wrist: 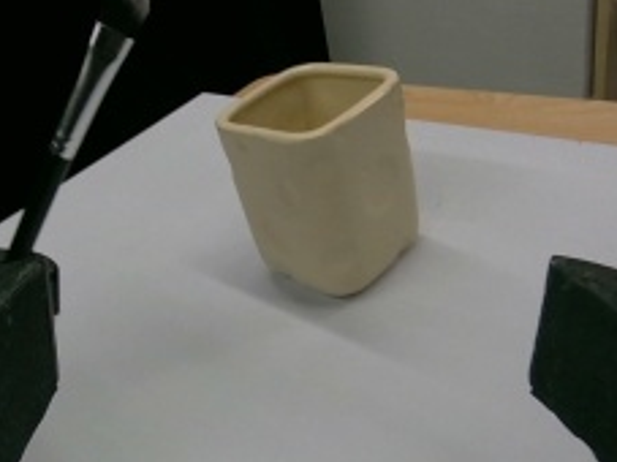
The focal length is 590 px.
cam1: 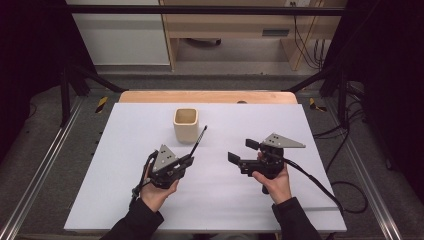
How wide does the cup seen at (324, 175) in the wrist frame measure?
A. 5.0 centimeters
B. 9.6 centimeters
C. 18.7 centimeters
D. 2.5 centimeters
B
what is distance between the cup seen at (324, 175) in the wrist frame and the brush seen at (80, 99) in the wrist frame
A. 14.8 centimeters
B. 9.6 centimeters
A
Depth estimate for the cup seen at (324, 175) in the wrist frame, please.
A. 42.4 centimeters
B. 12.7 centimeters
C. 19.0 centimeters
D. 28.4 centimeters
D
